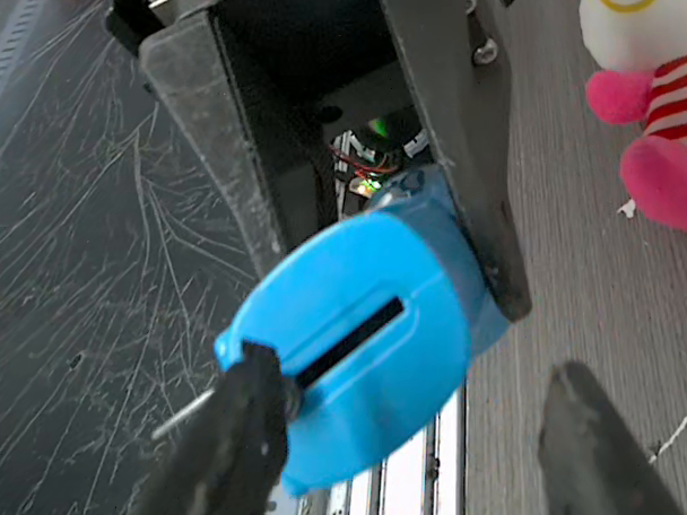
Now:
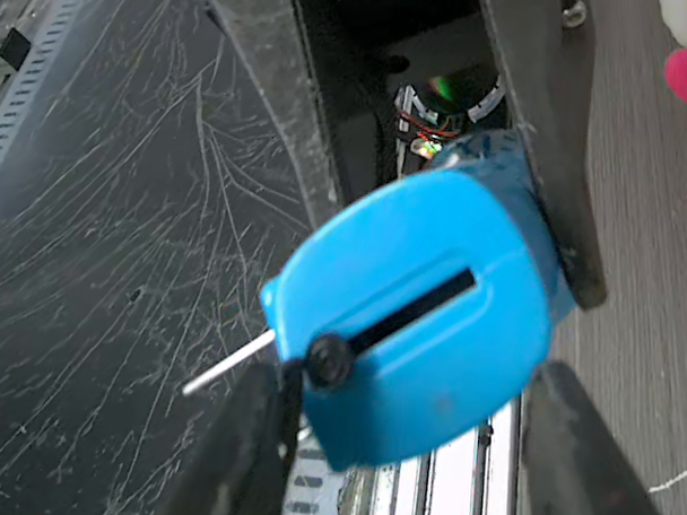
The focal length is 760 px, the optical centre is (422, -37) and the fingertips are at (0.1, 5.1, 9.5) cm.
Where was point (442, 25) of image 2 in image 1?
[370, 73]
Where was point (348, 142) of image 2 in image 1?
[288, 194]
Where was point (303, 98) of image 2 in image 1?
[241, 160]
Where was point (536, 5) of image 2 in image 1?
[447, 50]
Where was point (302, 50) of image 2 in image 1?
[237, 115]
